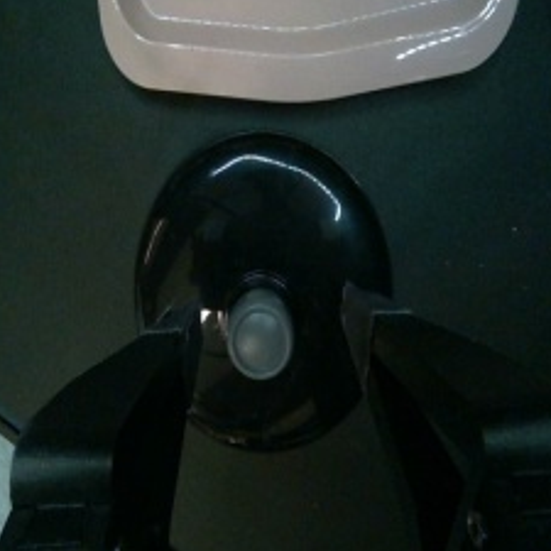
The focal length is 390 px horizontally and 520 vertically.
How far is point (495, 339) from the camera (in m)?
0.181
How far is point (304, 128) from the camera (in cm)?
16.6
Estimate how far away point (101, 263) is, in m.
0.185
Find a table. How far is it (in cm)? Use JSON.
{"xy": [37, 199], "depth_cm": 18.1}
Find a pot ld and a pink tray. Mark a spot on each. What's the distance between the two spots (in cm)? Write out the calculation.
Pot ld: pixel (258, 285), depth ≈ 16.2 cm
Pink tray: pixel (307, 28), depth ≈ 15.3 cm
Gap in the image plane ≈ 8.0 cm
Depth gap = 16.2 - 15.3 = 0.9 cm
Distance = √(gap in the image plane² + depth gap²) = √(8.0² + 0.9²) = 8.1 cm
